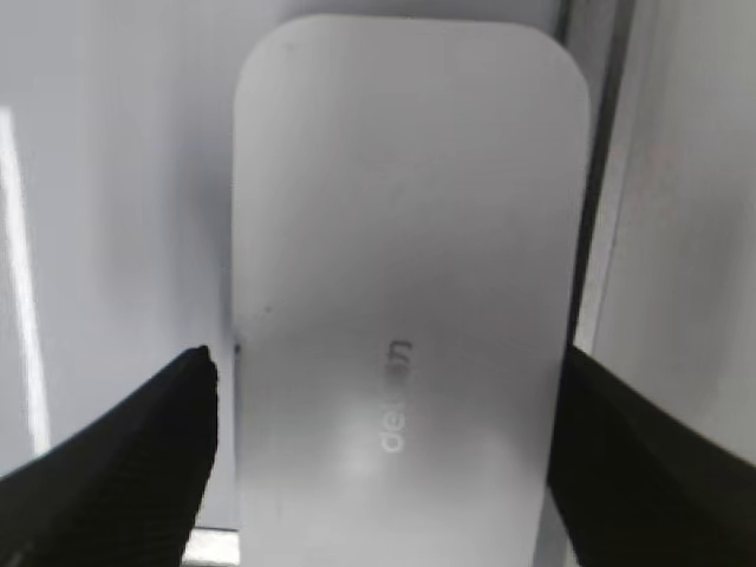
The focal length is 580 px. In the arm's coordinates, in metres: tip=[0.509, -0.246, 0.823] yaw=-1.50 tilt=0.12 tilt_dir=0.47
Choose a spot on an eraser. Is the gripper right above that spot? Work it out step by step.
Eraser: pixel (408, 297)
Where the gripper would land: (375, 383)
Error right in the image ≈ 0.007 m
Error up in the image ≈ 0.022 m
Image right, in the arm's axes = (cos(yaw), sin(yaw)) = (cos(-1.50), sin(-1.50)) = (0.071, -0.997)
Image up, in the arm's axes = (-sin(yaw), cos(yaw)) = (0.997, 0.071)
Move = error right × image right + error up × image up = 0.007 × (0.071, -0.997) + 0.022 × (0.997, 0.071) = (0.022, -0.005) m
New position = tip + move = (0.509, -0.246) + (0.022, -0.005) = (0.531, -0.251) m
Distance to move = √(0.022² + (-0.005)²) = 0.023 m
Lined up (within 0.02 m)? 0.023 ≥ 0.02, so no
